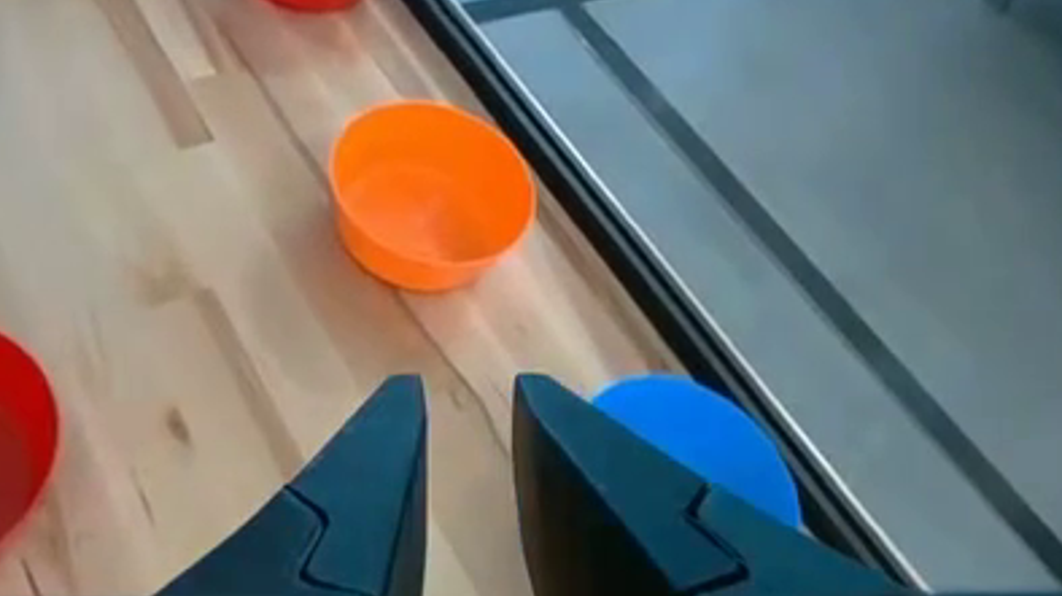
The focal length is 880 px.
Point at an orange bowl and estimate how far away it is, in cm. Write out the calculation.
Position in the image: (429, 179)
Endpoints: (335, 196), (535, 196)
Size in pixels = 535 - 335 = 200 px
Real size: about 11.6 cm
Depth = focal length * real size / size in pixels = 880 * 11.6 / 200 = 51.0 cm
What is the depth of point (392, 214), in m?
0.528
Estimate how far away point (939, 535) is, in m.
1.539
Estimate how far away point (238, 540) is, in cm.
6.6
